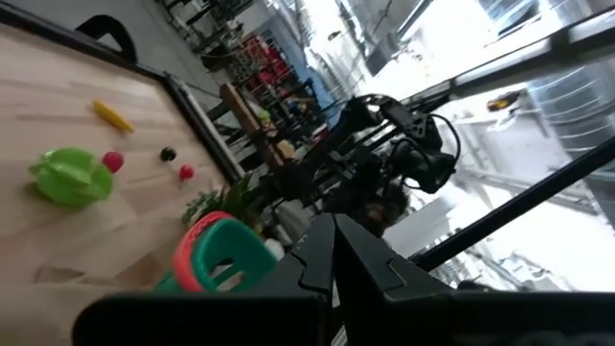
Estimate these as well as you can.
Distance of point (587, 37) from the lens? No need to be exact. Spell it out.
one hundred forty-one centimetres
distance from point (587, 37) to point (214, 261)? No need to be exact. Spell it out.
one hundred eighty-eight centimetres
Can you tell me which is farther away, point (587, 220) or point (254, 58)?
point (254, 58)
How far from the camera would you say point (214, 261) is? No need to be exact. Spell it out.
thirty-nine centimetres
